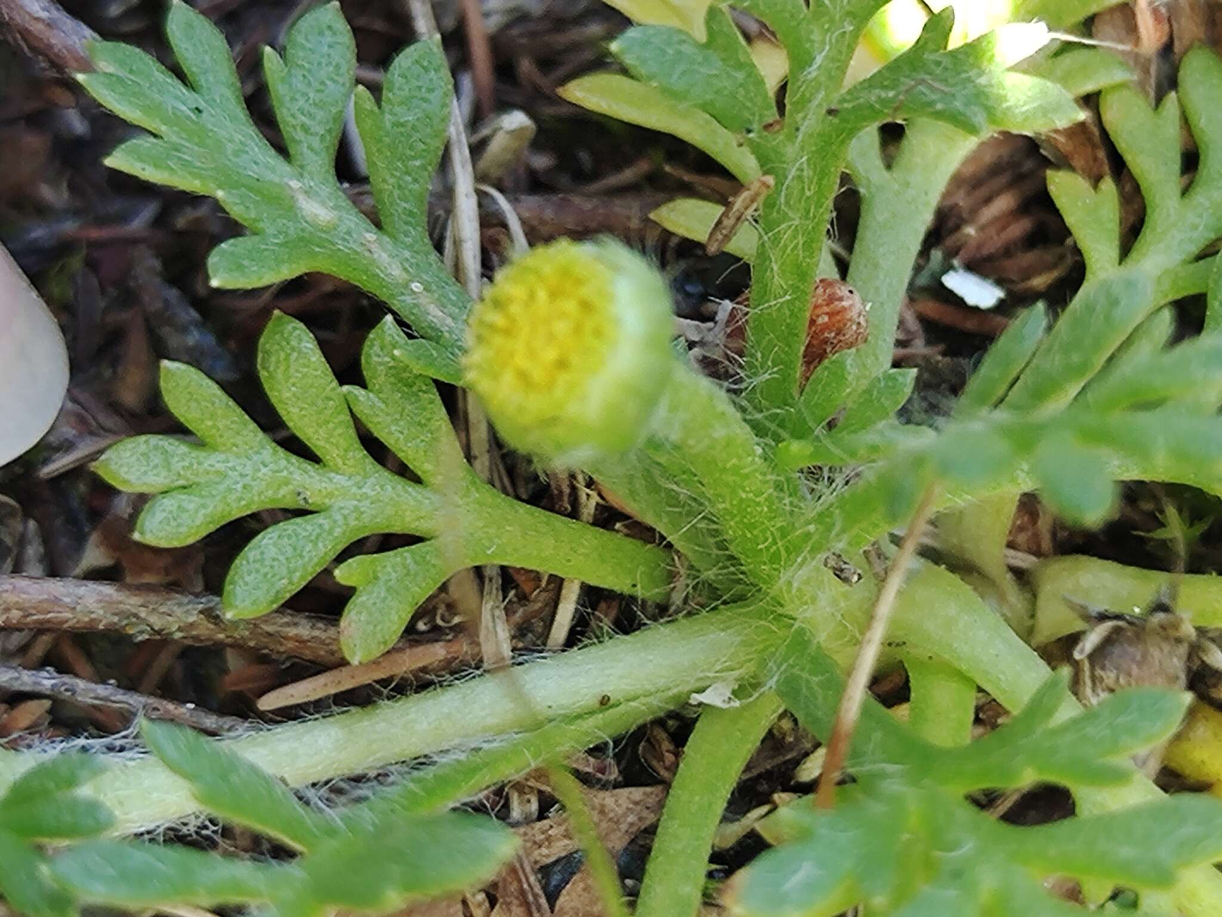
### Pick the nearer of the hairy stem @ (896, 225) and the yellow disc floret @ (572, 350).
yellow disc floret

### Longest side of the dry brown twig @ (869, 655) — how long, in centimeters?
1.6

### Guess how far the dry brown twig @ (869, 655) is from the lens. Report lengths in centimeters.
9.4

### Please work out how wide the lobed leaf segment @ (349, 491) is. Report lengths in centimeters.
1.8

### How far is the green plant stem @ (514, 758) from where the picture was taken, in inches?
4.0

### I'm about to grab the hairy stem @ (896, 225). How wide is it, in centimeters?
0.4

